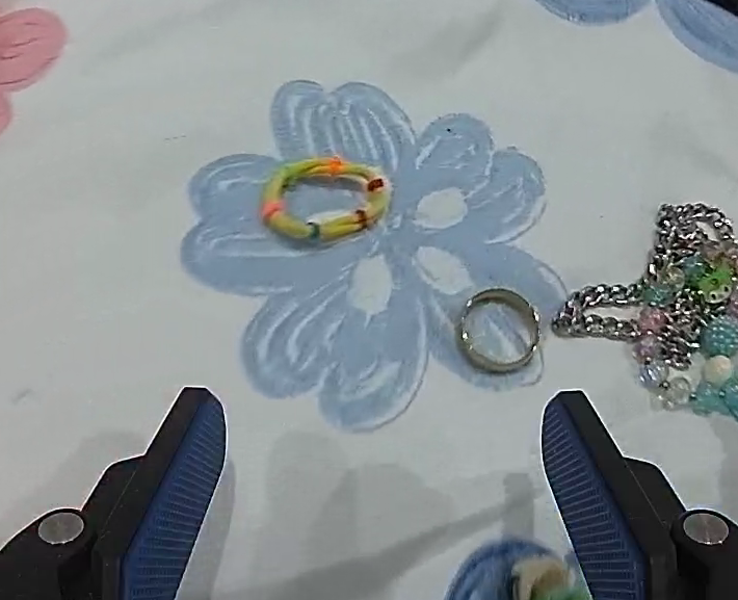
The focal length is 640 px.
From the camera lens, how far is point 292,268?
0.17 m

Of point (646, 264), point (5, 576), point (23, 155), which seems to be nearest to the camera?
point (5, 576)

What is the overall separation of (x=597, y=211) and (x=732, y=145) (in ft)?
0.27

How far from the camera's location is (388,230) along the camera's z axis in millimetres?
183

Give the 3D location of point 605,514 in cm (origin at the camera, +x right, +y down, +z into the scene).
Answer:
(3.4, 3.2, 8.6)

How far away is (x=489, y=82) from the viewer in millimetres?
212

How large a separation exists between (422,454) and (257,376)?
45 millimetres

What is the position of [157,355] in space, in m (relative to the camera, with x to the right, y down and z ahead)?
(-0.054, 0.015, 0.157)

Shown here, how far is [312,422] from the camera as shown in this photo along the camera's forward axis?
156 mm

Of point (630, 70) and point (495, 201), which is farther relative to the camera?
point (630, 70)

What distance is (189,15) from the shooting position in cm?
20.4

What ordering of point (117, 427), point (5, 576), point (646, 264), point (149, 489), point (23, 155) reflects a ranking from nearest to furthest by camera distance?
point (5, 576)
point (149, 489)
point (117, 427)
point (23, 155)
point (646, 264)

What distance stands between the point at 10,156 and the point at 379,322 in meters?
0.12

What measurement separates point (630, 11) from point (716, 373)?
0.16m

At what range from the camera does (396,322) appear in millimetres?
172

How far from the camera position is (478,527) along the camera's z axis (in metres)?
0.14

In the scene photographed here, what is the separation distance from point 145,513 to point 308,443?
0.07 m

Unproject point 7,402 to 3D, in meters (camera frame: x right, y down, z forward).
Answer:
(-0.091, 0.028, 0.143)

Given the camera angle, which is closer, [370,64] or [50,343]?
[50,343]

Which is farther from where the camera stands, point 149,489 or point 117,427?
point 117,427

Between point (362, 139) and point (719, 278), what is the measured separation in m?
0.13

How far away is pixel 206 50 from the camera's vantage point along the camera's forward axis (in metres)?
0.20

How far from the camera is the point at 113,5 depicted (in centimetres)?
20.1
